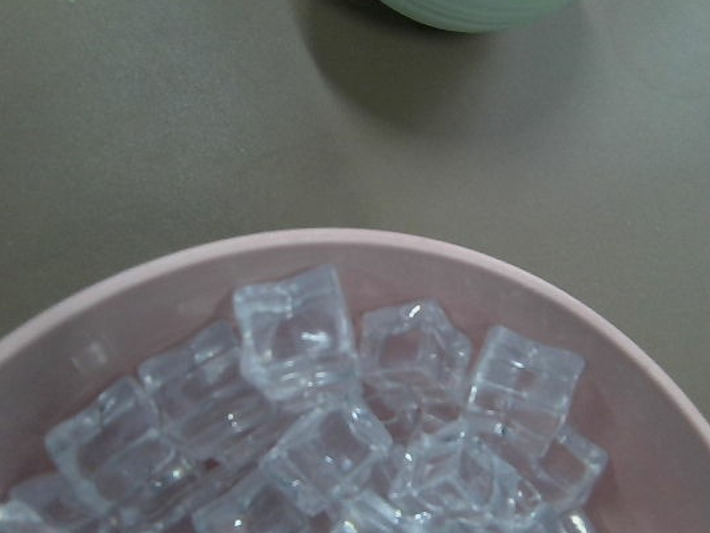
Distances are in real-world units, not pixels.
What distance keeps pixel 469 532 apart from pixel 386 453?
2.8cm

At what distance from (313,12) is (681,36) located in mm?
183

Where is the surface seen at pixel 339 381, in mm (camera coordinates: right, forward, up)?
(-4, 161, -30)

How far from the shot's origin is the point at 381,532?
0.485 ft

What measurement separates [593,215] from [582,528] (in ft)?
0.464

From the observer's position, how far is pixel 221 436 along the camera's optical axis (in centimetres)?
15.1

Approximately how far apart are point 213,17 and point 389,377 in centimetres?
16.4

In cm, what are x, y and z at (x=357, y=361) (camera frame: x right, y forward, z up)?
(0.1, 16.4, -2.6)

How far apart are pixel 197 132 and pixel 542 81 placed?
152mm

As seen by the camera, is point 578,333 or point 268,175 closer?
point 578,333

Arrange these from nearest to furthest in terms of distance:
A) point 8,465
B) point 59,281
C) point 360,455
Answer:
point 8,465, point 360,455, point 59,281

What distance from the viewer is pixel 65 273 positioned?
0.682 feet

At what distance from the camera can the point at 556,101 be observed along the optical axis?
0.274 m

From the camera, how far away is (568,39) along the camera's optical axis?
285mm

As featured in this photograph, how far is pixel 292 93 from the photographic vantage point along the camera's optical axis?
0.245 m

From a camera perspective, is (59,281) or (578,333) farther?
(59,281)

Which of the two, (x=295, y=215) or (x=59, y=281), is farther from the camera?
(x=295, y=215)

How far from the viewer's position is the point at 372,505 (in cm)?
15.0

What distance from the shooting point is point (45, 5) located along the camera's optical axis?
0.758 ft

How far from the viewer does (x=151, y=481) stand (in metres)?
0.145

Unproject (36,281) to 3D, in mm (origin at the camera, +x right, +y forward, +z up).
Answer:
(-105, 205, -5)

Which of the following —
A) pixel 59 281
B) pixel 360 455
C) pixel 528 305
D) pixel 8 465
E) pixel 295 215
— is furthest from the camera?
pixel 295 215

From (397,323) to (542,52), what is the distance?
17.3 cm
